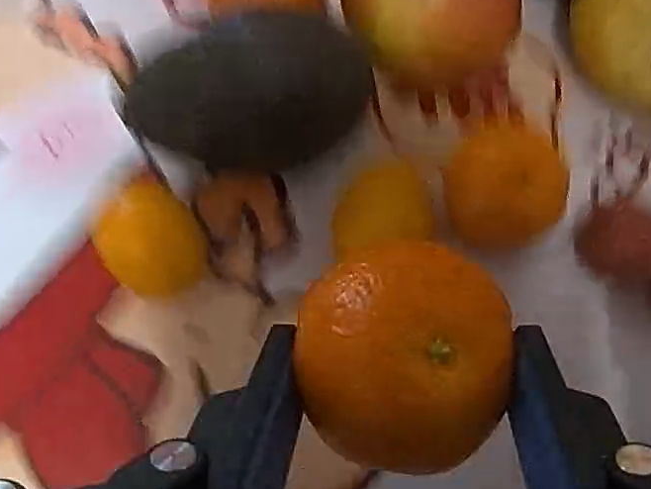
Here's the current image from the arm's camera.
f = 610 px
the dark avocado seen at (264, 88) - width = 4.6 centimeters
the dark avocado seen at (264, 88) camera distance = 16.4 centimeters
